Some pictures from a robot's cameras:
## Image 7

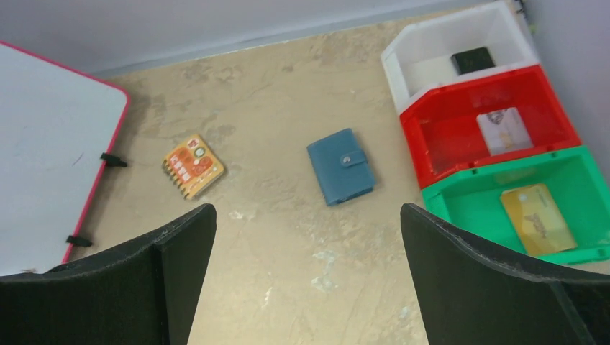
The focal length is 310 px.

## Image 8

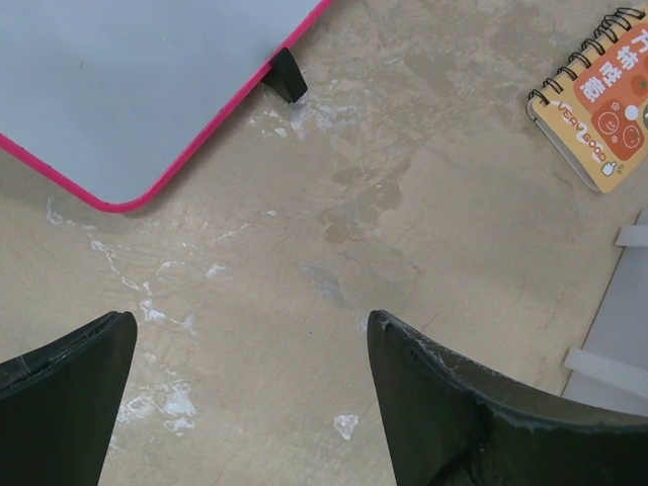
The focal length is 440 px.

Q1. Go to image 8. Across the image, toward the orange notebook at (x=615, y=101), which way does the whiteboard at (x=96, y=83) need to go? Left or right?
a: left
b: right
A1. b

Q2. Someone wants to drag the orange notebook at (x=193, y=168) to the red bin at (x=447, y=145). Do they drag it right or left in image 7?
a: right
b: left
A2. a

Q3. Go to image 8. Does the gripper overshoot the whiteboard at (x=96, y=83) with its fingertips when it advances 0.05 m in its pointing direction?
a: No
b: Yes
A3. a

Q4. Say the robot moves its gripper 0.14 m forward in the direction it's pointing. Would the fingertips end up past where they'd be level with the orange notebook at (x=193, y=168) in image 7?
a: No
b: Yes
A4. a

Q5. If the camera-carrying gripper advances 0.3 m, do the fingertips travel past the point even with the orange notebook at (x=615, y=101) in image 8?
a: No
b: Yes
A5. b

